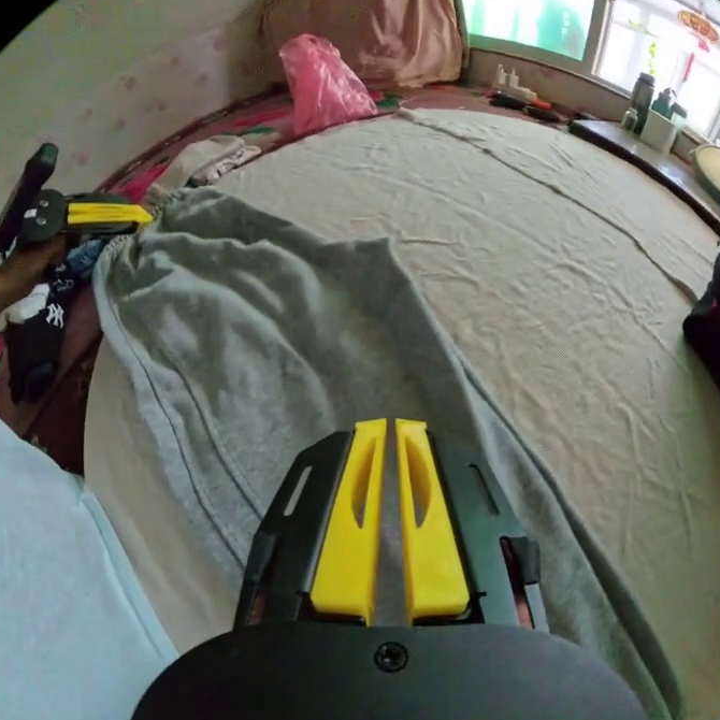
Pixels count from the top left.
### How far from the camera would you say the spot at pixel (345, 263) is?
About 34.1 centimetres.

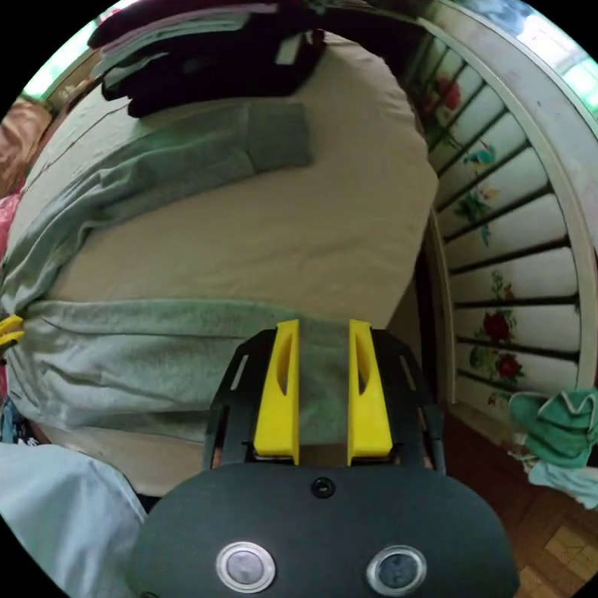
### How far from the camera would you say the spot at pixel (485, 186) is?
About 46.2 centimetres.

